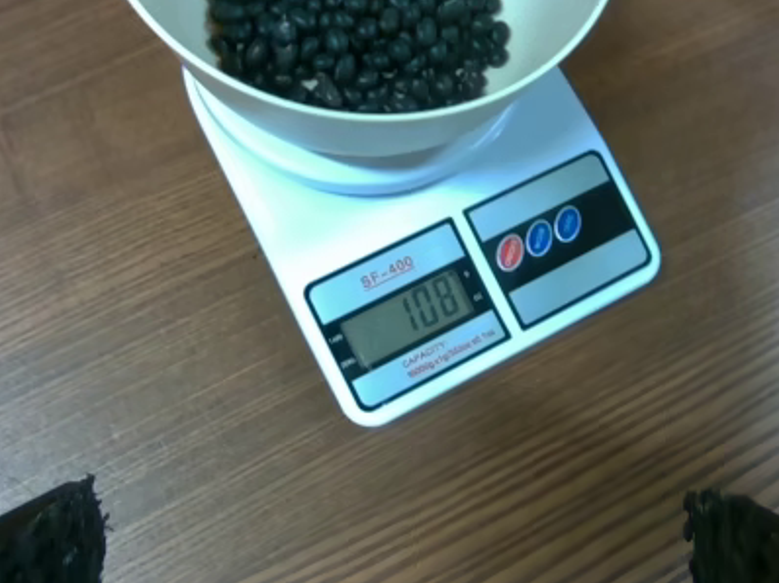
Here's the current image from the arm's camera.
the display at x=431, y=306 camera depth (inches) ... 10
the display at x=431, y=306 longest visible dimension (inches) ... 2
